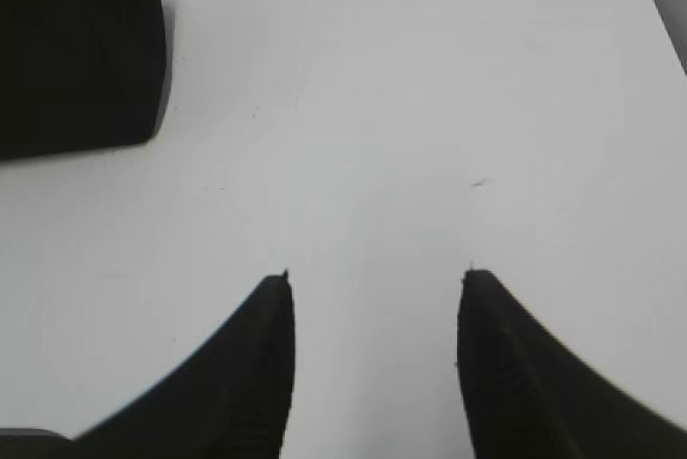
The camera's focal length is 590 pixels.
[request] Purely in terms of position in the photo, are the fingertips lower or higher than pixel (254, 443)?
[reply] Higher
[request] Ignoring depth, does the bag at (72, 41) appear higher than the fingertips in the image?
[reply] Yes
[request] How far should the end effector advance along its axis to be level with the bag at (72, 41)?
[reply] 25.4cm
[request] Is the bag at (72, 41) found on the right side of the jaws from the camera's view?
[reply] No
